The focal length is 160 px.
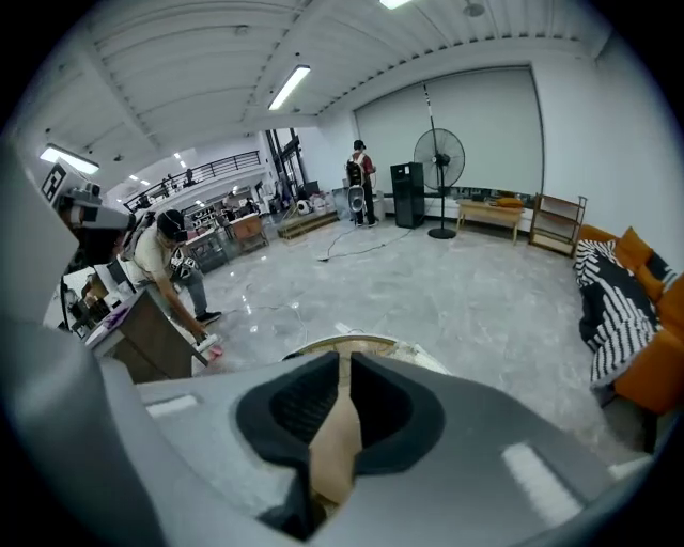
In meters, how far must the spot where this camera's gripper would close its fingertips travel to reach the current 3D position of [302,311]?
1.336

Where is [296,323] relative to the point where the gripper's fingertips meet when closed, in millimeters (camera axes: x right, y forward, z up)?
(-374, 1148, -368)

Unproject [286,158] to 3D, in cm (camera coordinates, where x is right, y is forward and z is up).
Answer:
(-238.7, 578.9, 484.5)

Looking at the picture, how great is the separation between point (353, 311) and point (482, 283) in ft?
3.846

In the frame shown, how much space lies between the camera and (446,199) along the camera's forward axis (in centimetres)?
250.1

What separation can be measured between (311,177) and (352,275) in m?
4.690

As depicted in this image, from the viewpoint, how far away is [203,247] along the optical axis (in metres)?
2.926

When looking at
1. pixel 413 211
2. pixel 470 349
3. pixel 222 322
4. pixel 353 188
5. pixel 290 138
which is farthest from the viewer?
pixel 290 138

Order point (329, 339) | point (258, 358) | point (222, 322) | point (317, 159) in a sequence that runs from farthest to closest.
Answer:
point (317, 159) > point (222, 322) > point (258, 358) > point (329, 339)

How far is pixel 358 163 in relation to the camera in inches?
99.64

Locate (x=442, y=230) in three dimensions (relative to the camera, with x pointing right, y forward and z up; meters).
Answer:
(1.520, 2.162, 0.637)

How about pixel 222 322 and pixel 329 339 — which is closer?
pixel 329 339

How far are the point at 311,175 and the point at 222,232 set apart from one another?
3340 millimetres

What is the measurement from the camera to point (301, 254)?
2.484m

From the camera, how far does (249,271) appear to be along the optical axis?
237.1cm

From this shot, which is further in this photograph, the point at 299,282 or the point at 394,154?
the point at 394,154

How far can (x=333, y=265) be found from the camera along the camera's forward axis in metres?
1.970

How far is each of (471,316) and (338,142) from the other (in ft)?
14.888

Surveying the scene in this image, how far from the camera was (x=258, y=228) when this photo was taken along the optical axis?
10.333ft

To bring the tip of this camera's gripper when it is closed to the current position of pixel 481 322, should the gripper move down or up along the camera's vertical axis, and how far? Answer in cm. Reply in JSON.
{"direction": "down", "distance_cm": 28.8}

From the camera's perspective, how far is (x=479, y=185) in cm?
200.4

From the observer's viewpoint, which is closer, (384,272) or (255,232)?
(384,272)

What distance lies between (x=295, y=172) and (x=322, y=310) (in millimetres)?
6510

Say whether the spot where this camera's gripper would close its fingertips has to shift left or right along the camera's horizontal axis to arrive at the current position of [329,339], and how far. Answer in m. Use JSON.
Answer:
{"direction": "left", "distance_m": 0.038}

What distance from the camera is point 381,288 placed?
141.1cm

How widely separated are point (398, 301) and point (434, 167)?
1920 mm

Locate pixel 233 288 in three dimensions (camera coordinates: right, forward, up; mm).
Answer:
(-1528, 1977, -237)
